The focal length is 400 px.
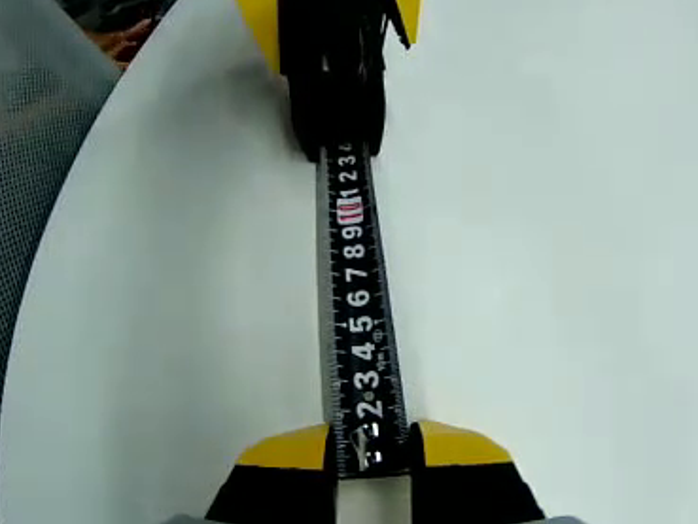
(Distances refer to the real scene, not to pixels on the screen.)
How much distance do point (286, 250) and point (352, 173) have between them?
4.5cm

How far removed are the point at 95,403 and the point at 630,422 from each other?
216mm

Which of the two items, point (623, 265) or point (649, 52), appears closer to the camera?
point (623, 265)

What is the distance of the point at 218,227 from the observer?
0.592 feet

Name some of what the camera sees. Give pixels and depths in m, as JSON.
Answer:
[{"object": "black tape measure case", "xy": [331, 55], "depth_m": 0.152}]

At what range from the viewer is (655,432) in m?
0.111

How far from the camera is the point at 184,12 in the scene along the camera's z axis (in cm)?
34.0

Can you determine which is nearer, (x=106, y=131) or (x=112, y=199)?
(x=112, y=199)

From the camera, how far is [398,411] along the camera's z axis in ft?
0.394

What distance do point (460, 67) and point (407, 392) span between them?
20.5 cm

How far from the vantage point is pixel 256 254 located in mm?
171

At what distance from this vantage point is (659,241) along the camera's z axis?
0.502ft

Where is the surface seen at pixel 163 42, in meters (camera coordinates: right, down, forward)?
(-0.176, -0.199, 0.303)

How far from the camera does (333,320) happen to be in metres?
0.140

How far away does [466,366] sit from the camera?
137mm

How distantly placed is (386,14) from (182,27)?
0.254 m

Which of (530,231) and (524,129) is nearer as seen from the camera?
(530,231)

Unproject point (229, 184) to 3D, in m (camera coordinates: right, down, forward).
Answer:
(-0.061, -0.039, 0.194)
